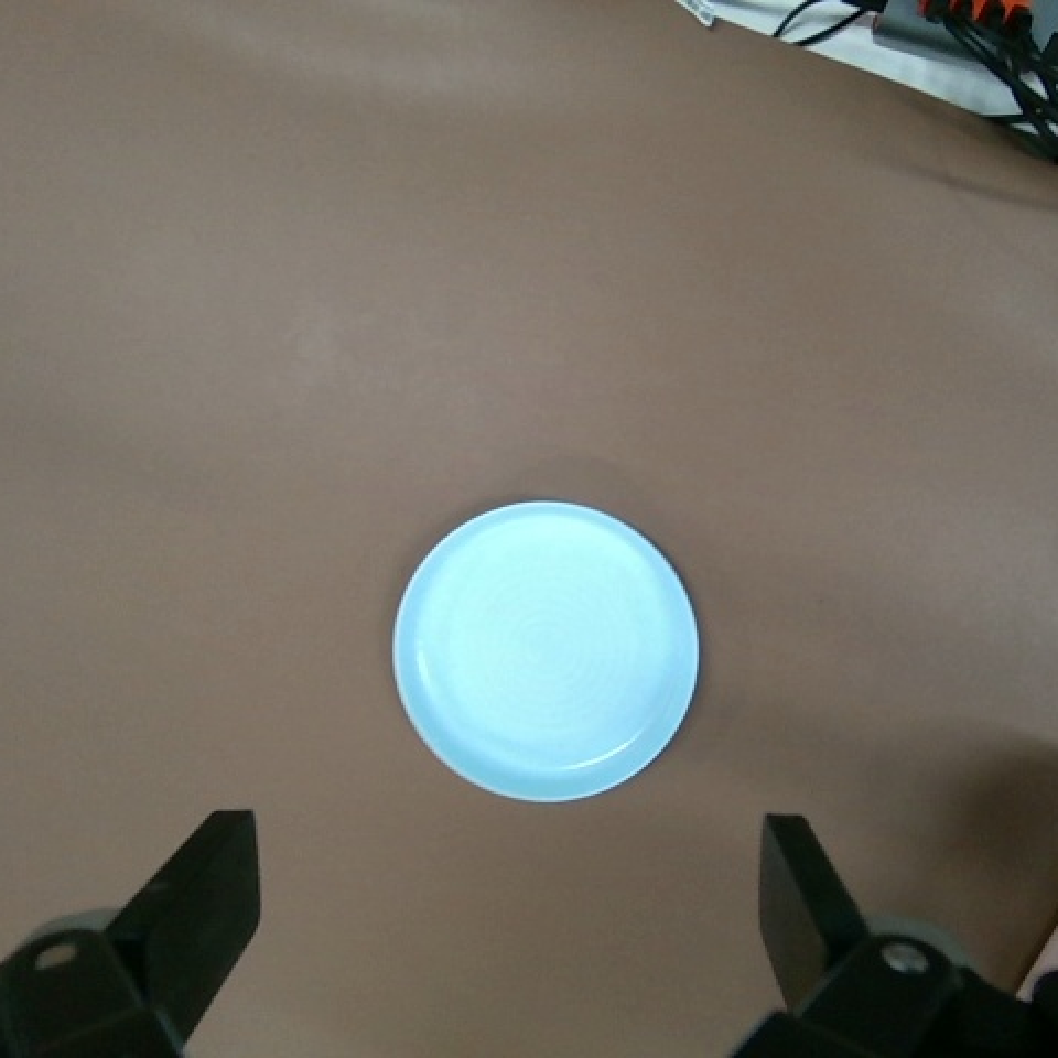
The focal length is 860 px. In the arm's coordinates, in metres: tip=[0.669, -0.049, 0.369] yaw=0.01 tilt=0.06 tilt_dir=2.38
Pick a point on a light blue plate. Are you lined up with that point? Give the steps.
Light blue plate: at (547, 629)
Spot straight below the gripper: (574, 612)
Gap right in the picture ≈ -0.017 m
Gap up in the picture ≈ -0.010 m
Picture right, in the arm's axes = (cos(yaw), sin(yaw)) = (cos(0.01), sin(0.01)) = (1.000, 0.010)
Picture up, in the arm's axes = (-sin(yaw), cos(yaw)) = (-0.010, 1.000)
Move = gap right * picture right + gap up * picture up = -0.017 * (1.000, 0.010) + (-0.010) * (-0.010, 1.000) = (-0.017, -0.010) m
New position = tip + move = (0.669, -0.049) + (-0.017, -0.010) = (0.652, -0.059) m
Distance to move = sqrt((-0.017)^2 + (-0.010)^2) = 0.01972 m
Lined up (within 0.02 m)? 0.01972 < 0.02, so yes
